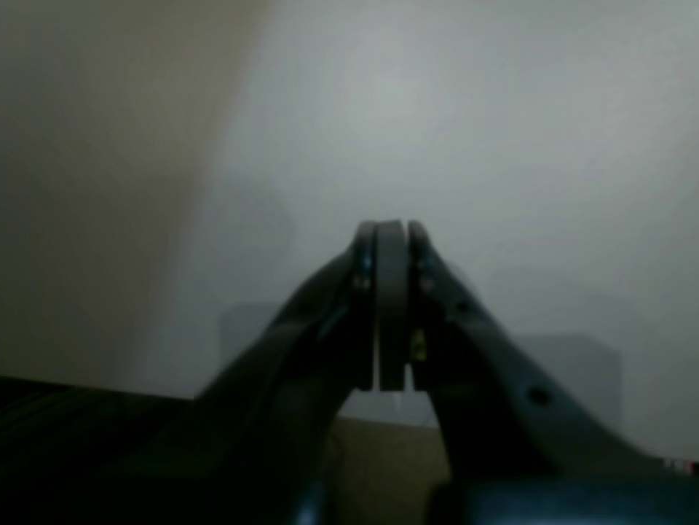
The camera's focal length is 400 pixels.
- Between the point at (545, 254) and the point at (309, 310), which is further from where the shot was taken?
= point at (545, 254)
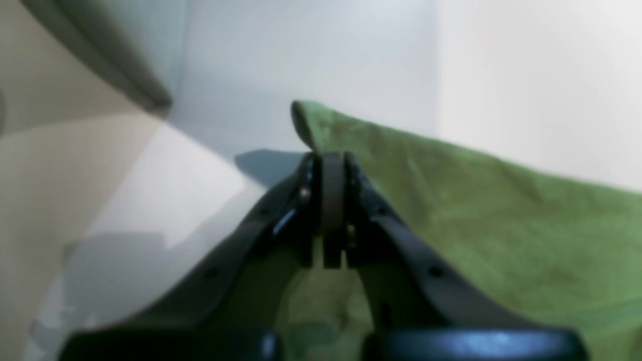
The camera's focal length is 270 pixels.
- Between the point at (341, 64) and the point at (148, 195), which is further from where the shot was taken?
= point at (341, 64)
